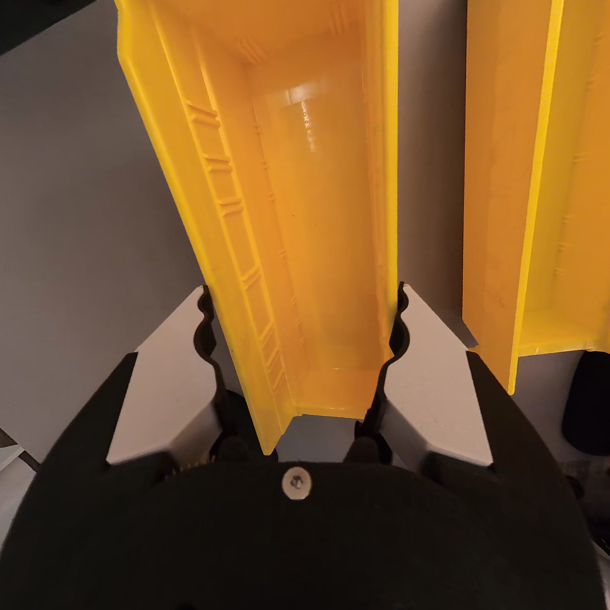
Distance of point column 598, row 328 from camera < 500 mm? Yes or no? yes
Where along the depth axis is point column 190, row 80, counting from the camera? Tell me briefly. Looks like 128 mm.
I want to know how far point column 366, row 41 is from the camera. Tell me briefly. Point column 366, row 41 sits about 145 mm away.
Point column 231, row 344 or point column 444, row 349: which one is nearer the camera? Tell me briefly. Point column 444, row 349 is closest.
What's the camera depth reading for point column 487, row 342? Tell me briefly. Its depth is about 204 mm.
